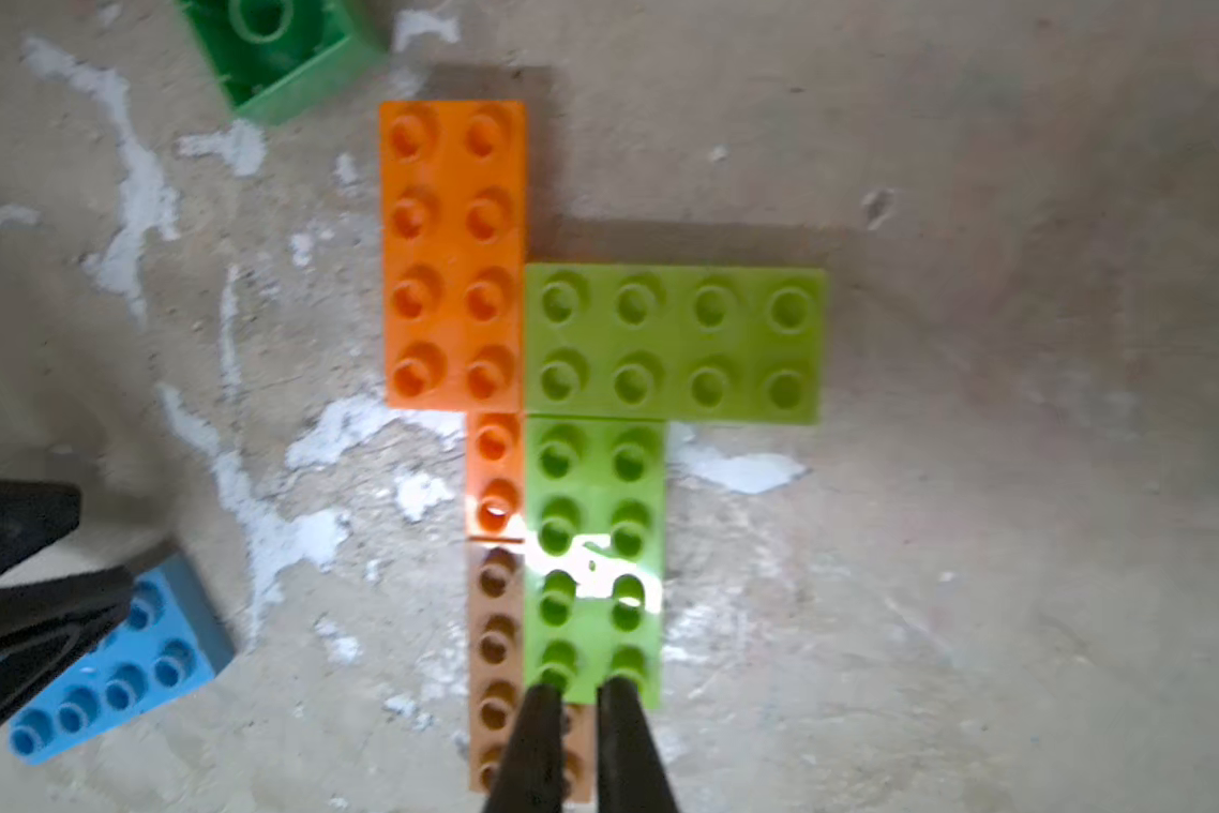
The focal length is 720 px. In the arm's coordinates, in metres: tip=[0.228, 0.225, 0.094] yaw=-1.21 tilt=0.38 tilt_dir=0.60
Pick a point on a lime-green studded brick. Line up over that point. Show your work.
Lime-green studded brick: pixel (593, 520)
Where the gripper would land: (605, 526)
Error right in the picture ≈ -0.003 m
Error up in the picture ≈ 0.001 m
Picture right, in the arm's axes = (cos(yaw), sin(yaw)) = (cos(-1.21), sin(-1.21)) = (0.353, -0.936)
Picture up, in the arm's axes = (-sin(yaw), cos(yaw)) = (0.936, 0.353)
Move = error right × picture right + error up × picture up = -0.003 × (0.353, -0.936) + 0.001 × (0.936, 0.353) = (0.000, 0.003) m
Goal = tip + move = (0.228, 0.225) + (0.000, 0.003) = (0.228, 0.228) m
Distance to move = √(0.000² + 0.003²) = 0.003 m
Already lined up (within 0.02 m)? 0.003 < 0.02, so yes
